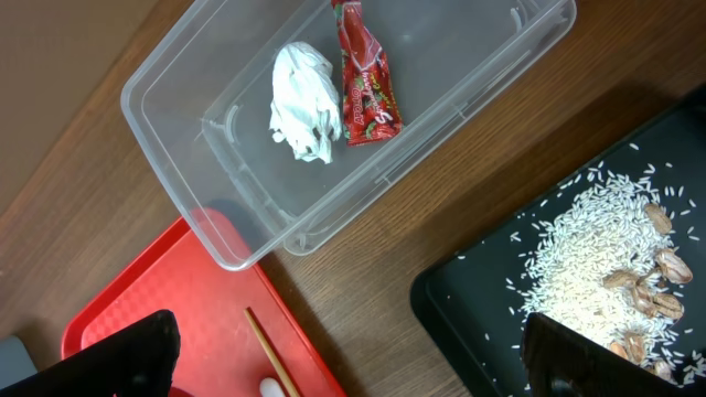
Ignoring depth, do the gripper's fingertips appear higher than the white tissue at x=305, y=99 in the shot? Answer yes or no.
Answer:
No.
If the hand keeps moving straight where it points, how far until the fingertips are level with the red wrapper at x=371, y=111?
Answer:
~23.3 cm.
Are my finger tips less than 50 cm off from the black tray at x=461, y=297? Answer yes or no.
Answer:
Yes.
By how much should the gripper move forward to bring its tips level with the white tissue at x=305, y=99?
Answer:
~25.2 cm.
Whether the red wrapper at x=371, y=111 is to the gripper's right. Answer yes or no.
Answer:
Yes.
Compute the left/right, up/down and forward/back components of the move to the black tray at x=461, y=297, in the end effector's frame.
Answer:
Right 9.5 cm, down 13.4 cm, forward 17.2 cm.
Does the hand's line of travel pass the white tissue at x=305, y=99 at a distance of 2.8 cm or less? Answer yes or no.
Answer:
No.
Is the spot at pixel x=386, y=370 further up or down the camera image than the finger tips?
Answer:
Down.
